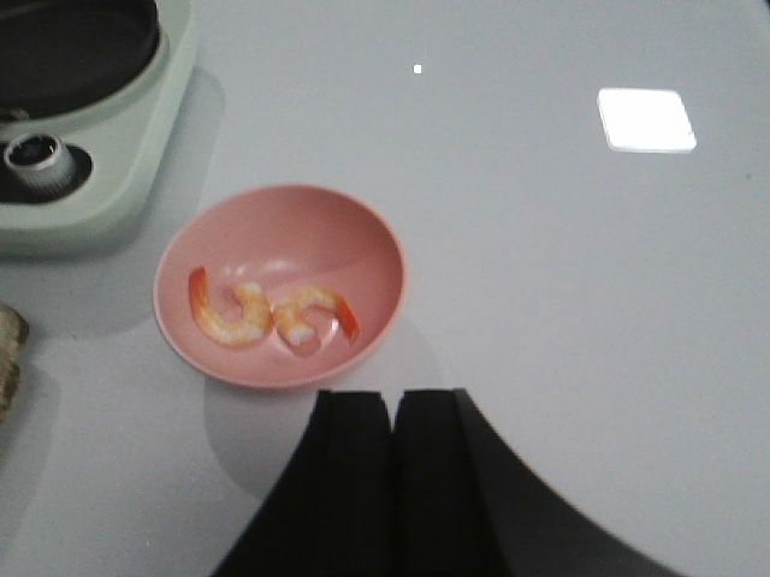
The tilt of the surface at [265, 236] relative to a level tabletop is 62°.
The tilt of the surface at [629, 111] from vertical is 90°.
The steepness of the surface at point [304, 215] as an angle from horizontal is 67°.
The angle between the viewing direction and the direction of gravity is 33°.
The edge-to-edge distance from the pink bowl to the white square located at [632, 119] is 0.223 m.
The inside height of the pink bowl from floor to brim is 0.050 m.
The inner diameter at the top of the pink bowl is 0.126 m.
